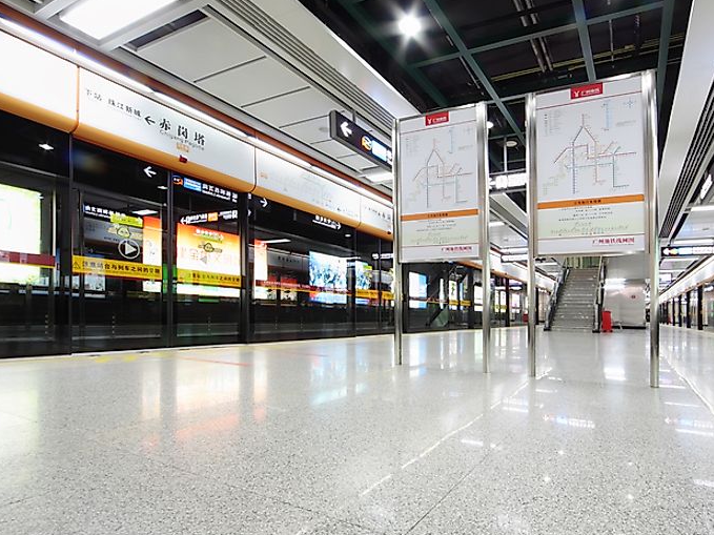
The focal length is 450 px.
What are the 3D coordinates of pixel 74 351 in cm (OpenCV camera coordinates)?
(-311, 97, 567)

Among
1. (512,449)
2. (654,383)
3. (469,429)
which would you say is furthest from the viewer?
(654,383)

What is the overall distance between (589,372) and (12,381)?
14.2 ft

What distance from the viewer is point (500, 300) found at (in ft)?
71.3

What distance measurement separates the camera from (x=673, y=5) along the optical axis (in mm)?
4392

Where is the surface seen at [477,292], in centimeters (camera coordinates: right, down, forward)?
(538, 112, 1901)

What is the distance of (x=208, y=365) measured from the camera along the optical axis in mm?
4479

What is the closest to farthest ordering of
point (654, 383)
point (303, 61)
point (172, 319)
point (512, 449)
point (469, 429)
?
point (512, 449), point (469, 429), point (654, 383), point (303, 61), point (172, 319)

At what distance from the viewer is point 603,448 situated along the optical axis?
1.52 metres

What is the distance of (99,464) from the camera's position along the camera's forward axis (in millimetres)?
1555

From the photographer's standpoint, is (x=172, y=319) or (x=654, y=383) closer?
(x=654, y=383)

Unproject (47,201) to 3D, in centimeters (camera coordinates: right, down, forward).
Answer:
(-333, -72, 564)

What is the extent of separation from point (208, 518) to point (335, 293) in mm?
8921

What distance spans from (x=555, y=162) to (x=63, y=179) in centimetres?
535

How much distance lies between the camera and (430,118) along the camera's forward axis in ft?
13.9

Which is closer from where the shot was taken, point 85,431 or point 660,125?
point 85,431

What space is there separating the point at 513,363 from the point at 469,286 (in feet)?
41.6

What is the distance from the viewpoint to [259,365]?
175 inches

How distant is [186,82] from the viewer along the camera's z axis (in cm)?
636

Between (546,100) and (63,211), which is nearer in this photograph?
(546,100)

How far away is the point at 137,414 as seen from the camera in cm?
230

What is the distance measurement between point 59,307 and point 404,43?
502 cm

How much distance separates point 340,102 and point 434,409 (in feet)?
17.0
